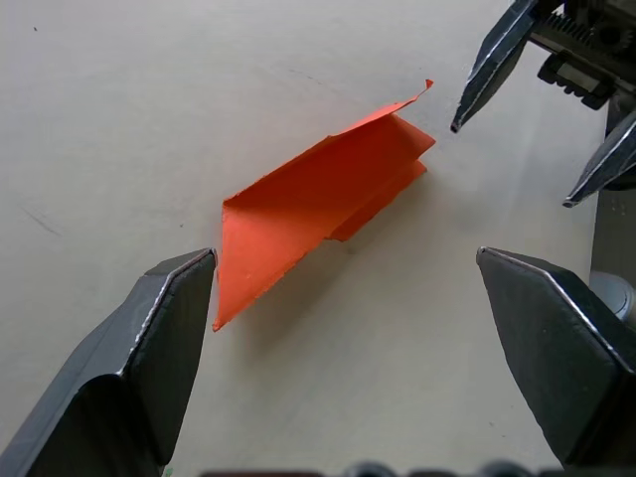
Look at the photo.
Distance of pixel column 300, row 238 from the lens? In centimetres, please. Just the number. 15.3
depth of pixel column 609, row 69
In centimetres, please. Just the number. 16.2
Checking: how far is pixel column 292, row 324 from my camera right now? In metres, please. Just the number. 0.149
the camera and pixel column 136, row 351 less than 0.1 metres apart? Yes.
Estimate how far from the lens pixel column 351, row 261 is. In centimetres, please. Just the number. 17.1
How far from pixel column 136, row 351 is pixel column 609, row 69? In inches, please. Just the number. 7.9
